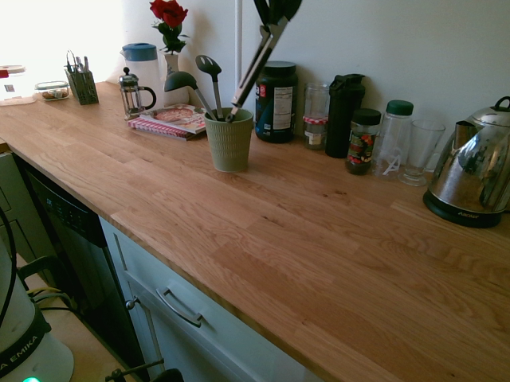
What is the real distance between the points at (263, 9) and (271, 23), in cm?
3.3
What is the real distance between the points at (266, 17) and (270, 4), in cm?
2.8
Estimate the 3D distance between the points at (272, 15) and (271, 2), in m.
0.02
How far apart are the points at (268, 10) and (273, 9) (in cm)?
2.1
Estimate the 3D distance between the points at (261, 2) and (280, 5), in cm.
3.7
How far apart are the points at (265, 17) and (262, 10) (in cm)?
1.3
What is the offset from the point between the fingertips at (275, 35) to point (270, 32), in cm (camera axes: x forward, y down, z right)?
-0.8, -0.3, -1.0
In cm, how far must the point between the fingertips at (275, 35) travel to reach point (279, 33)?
1.3
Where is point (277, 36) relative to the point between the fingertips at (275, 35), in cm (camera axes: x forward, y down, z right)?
-1.1, 0.7, 0.4
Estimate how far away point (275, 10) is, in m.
0.60
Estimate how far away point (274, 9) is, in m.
0.60
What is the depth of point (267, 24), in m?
0.63
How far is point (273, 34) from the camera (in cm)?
63.7
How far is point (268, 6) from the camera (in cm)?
61.0
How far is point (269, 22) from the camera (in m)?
0.63
